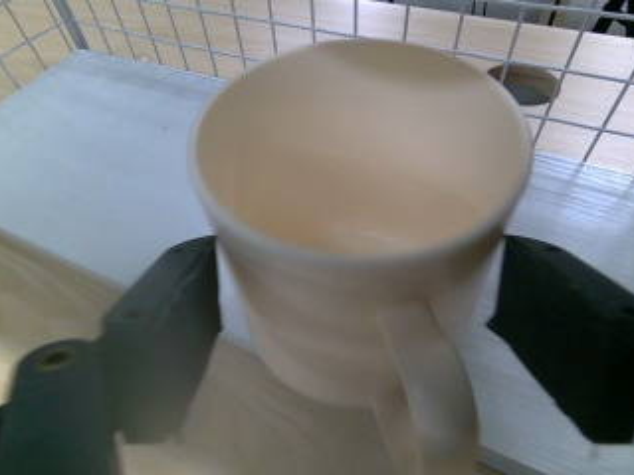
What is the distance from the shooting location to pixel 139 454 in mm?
162

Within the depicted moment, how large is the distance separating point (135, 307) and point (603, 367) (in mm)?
80

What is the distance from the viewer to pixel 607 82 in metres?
0.277

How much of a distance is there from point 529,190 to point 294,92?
134mm

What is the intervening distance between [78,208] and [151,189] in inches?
1.50

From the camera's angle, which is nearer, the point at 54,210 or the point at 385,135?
the point at 385,135

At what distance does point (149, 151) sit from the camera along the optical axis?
24.7 centimetres

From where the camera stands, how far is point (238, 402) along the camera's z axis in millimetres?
171

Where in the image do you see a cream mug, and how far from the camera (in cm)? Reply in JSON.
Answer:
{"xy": [361, 228], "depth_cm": 17.8}

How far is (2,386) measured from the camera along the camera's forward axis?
18.3 cm

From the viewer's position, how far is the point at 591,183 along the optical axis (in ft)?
0.682

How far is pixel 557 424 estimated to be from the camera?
5.60 inches

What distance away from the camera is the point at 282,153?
14.9 centimetres

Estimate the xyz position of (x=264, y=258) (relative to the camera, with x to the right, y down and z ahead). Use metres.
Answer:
(-0.009, 0.004, 0.078)

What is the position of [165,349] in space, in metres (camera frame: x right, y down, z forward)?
(-0.026, 0.019, 0.074)

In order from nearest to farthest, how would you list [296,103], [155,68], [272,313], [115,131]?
[272,313]
[296,103]
[115,131]
[155,68]

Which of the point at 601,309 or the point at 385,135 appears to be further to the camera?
the point at 385,135

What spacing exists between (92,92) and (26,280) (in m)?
0.142
